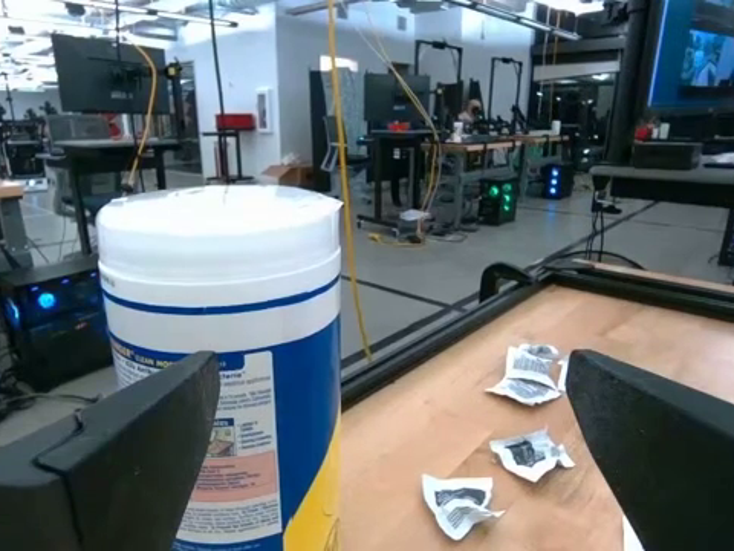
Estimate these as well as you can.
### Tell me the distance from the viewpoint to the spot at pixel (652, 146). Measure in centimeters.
105.2 centimeters

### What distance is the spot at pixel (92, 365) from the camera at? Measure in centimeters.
208.3 centimeters

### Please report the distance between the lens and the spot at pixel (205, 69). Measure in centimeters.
561.9 centimeters

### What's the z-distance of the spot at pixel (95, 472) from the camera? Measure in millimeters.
63 millimeters

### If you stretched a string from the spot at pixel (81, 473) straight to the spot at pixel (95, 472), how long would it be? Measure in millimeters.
3 millimeters

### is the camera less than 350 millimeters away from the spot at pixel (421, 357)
No

